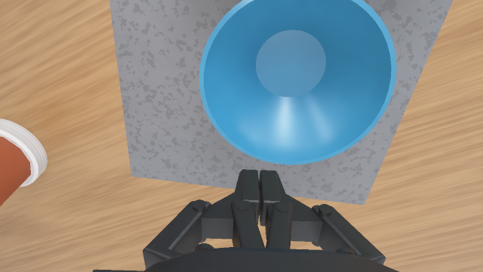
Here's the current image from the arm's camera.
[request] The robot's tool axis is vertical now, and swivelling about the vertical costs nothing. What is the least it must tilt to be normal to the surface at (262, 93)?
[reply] 46 degrees
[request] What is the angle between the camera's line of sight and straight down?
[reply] 33 degrees
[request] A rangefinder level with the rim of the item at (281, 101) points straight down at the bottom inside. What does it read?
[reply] 5 cm
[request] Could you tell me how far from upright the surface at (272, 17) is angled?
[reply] 41 degrees
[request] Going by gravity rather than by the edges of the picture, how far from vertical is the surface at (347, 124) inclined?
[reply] 34 degrees
